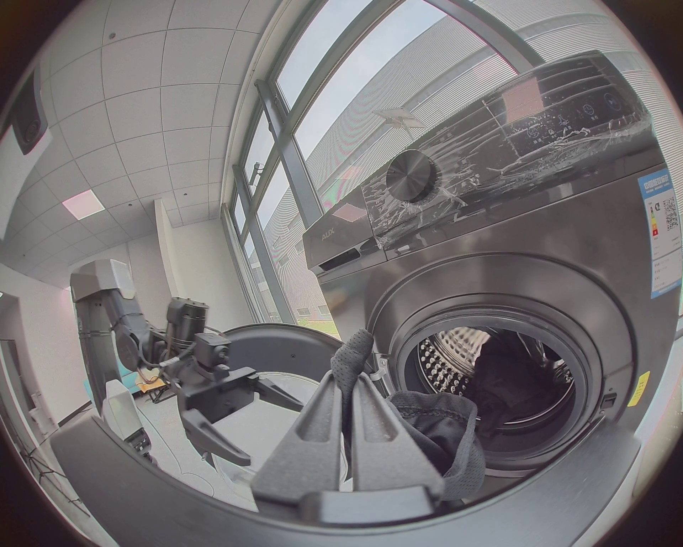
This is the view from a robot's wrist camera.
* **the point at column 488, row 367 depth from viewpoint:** 38 cm
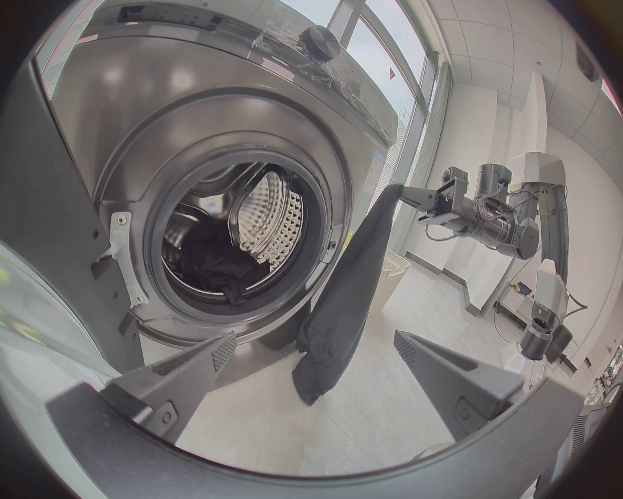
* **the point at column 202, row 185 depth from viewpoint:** 38 cm
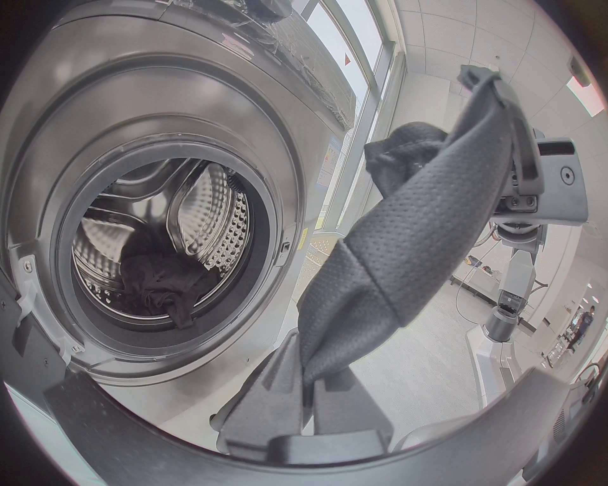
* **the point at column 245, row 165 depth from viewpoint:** 18 cm
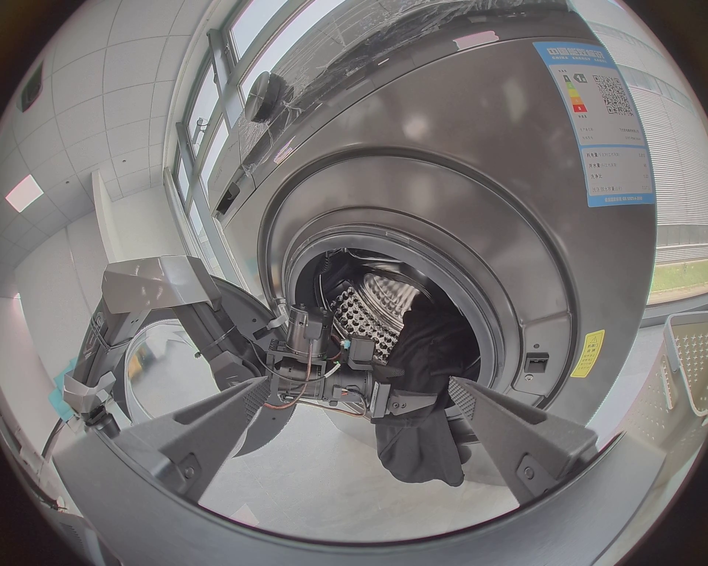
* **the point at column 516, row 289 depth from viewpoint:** 12 cm
